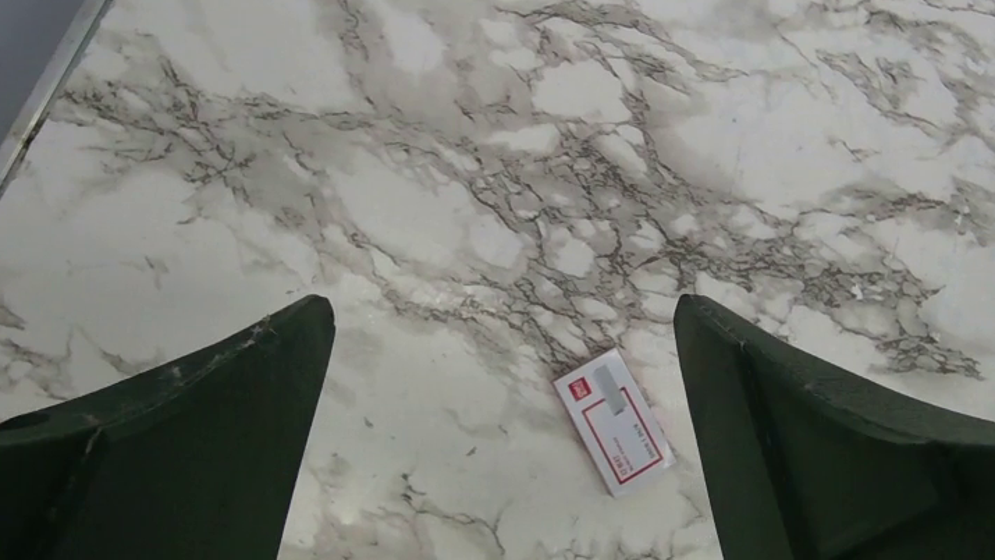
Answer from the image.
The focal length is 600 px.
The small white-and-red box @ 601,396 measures 38 mm across.
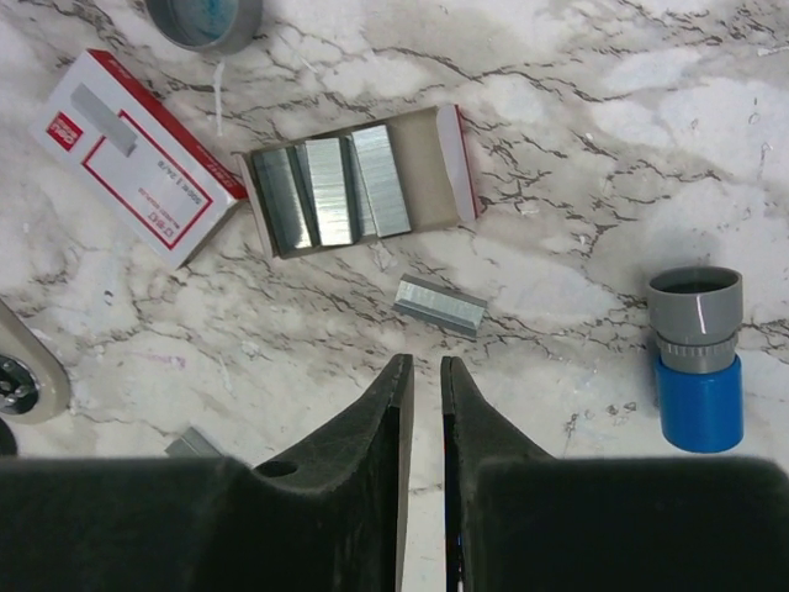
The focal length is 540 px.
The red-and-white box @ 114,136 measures 40 mm across.
